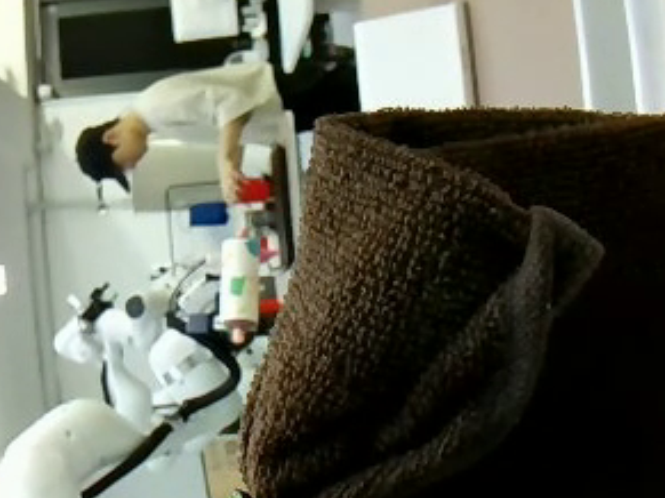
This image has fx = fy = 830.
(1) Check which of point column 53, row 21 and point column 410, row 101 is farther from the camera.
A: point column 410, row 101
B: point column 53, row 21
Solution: B
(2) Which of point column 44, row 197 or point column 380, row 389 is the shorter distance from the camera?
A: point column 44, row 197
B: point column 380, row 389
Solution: B
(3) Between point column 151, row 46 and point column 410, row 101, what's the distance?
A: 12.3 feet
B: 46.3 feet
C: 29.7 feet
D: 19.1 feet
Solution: D
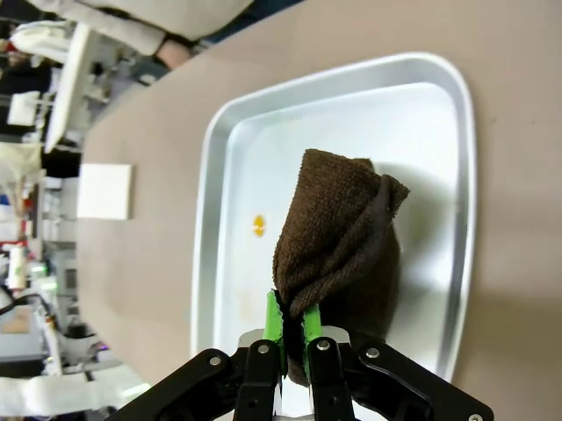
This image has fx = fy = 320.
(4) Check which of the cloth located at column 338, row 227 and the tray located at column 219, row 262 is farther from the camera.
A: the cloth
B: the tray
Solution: B
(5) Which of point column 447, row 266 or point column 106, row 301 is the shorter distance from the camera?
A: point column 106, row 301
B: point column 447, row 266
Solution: B
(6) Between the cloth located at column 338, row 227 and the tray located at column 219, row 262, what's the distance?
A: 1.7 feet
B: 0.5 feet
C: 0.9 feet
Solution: C
